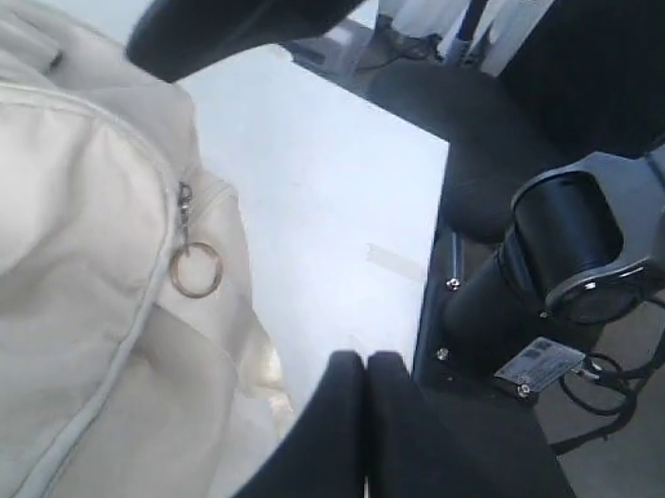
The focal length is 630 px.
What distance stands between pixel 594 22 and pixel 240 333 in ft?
3.162

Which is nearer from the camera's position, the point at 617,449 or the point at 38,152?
the point at 38,152

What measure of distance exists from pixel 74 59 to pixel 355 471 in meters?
0.319

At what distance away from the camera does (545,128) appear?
1.183m

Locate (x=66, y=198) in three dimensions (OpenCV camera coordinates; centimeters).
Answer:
(-12.4, -2.4, 30.2)

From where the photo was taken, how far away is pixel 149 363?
32.0 centimetres

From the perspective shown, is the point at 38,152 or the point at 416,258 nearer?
the point at 38,152

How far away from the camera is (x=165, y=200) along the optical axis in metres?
0.322

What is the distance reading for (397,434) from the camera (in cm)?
8.7

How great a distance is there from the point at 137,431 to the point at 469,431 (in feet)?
0.740

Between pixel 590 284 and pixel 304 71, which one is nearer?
pixel 590 284

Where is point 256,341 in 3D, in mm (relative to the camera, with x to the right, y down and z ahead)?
(-45, 54, 378)

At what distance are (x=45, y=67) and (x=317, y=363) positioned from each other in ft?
0.802

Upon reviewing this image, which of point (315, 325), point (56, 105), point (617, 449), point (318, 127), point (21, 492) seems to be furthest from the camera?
point (617, 449)

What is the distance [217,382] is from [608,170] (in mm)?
245

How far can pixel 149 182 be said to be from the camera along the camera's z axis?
0.319 metres

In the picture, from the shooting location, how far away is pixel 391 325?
483mm

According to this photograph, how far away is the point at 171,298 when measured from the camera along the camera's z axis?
321 millimetres

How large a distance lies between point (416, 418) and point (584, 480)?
155.3 centimetres

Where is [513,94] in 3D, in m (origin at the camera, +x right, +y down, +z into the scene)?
(0.357, -0.305, 1.236)

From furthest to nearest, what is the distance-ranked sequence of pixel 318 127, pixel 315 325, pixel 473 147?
pixel 473 147
pixel 318 127
pixel 315 325

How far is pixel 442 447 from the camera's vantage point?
0.274ft

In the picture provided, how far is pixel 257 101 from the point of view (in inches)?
23.91
